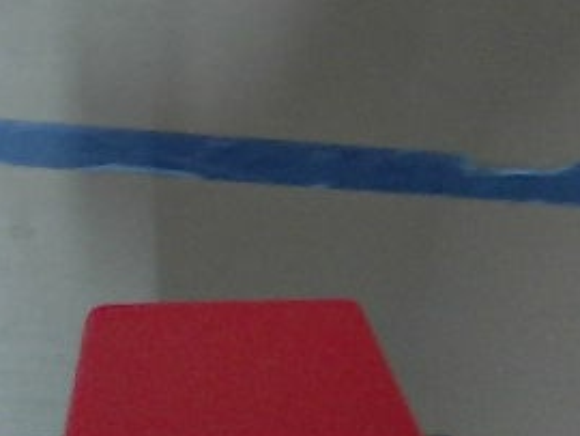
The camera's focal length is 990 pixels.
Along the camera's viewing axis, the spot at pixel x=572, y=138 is 9.3 in out.
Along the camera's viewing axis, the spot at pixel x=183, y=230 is 9.2 in out.
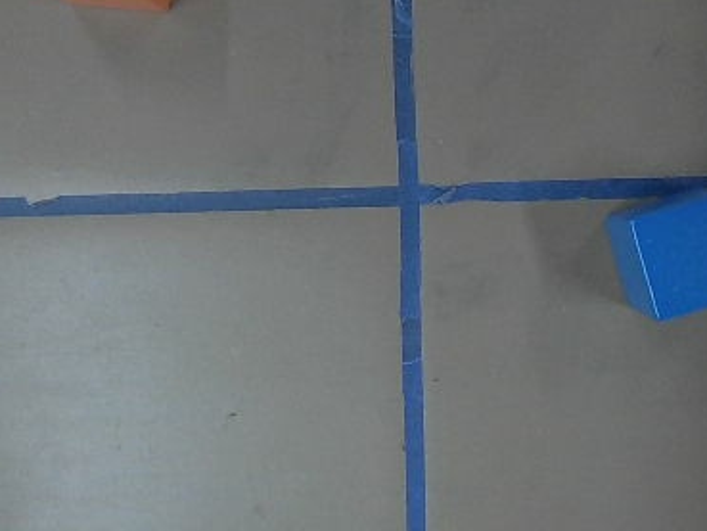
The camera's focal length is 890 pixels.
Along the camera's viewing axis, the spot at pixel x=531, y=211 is 17.4 in out.
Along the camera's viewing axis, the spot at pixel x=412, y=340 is 17.8 in out.
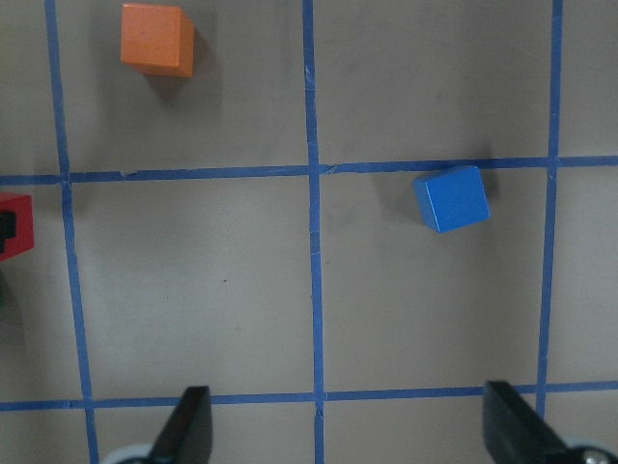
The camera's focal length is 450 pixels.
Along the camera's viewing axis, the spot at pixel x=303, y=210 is 17.7 in out.
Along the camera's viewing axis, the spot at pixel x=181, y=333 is 18.3 in out.
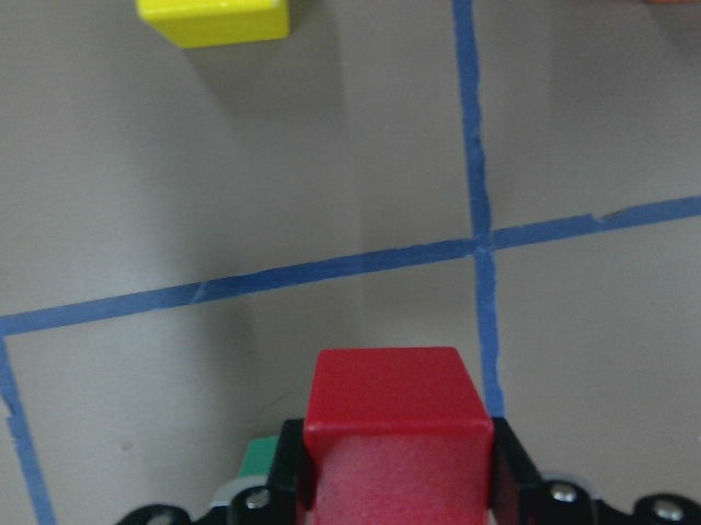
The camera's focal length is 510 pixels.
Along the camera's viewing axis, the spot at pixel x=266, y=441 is 9.7 in out.
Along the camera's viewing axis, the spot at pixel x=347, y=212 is 9.1 in out.
